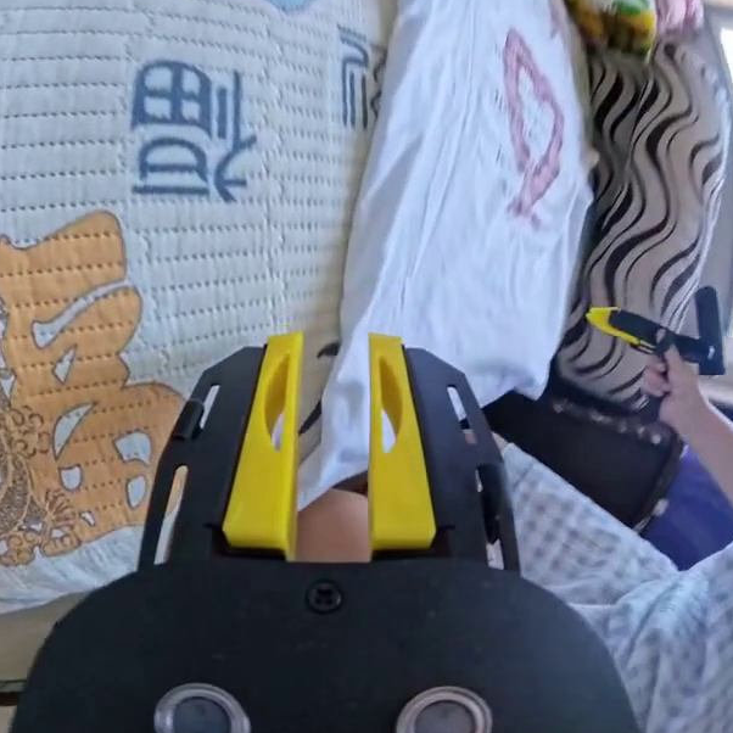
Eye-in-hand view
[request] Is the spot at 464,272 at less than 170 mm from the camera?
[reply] no
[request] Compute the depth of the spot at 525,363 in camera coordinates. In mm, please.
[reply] around 466 mm
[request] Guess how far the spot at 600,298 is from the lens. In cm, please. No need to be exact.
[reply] around 69 cm
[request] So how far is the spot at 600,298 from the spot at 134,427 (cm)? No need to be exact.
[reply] around 88 cm
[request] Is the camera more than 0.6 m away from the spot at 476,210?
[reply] no
